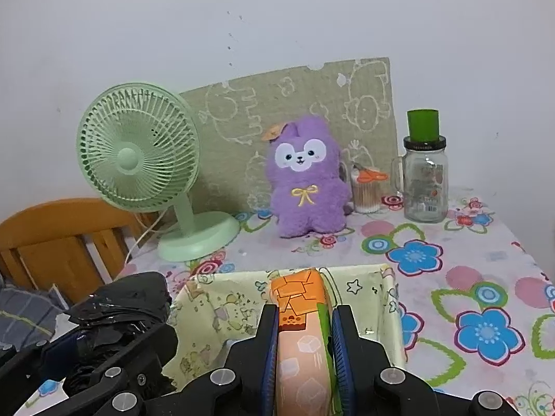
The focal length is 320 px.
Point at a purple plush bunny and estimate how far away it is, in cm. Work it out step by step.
Pixel: (308, 198)
Endpoints: (269, 180), (339, 171)
Size in pixels = √((339 - 269)² + (180 - 171)²) = 71 px
Real size ≈ 12.2 cm
Depth = focal length · real size / size in pixels = 320 · 12.2 / 71 = 55.0 cm
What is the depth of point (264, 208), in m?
0.69
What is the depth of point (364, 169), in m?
0.57
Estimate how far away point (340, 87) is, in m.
0.56
